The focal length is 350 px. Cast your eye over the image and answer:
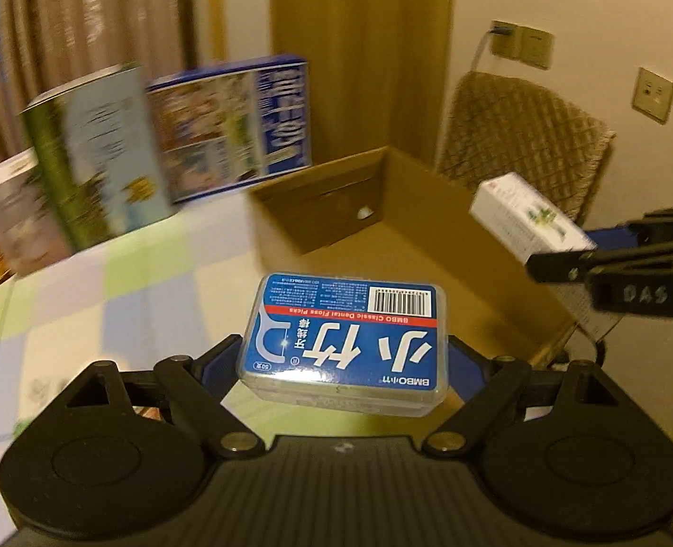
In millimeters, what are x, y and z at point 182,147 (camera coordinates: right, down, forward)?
(-262, -210, 534)

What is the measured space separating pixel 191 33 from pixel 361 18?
0.842m

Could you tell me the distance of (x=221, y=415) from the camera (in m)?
0.071

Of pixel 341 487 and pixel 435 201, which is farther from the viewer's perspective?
pixel 435 201

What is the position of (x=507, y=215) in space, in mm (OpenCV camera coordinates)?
(110, -36, 208)

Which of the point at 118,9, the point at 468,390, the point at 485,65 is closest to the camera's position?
the point at 468,390

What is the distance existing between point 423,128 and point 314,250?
0.622m

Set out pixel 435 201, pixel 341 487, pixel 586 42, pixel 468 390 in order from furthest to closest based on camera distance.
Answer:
pixel 586 42
pixel 435 201
pixel 468 390
pixel 341 487

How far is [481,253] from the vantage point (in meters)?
0.398

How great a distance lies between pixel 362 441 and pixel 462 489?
0.072ft

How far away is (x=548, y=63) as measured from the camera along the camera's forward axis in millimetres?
569

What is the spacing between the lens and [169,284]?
45.2 cm

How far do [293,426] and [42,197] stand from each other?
1.639ft

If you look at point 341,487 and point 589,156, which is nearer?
point 341,487

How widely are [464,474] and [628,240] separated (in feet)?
0.691

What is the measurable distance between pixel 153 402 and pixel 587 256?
194 millimetres

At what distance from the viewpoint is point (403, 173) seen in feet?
1.496

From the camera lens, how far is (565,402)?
0.066m

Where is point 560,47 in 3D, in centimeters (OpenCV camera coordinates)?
(47.4, -47.2, 52.4)

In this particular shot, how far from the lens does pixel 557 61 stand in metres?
0.548

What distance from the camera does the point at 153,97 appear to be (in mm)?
457

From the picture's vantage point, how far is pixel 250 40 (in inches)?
25.49

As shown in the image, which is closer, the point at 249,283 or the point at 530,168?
the point at 249,283
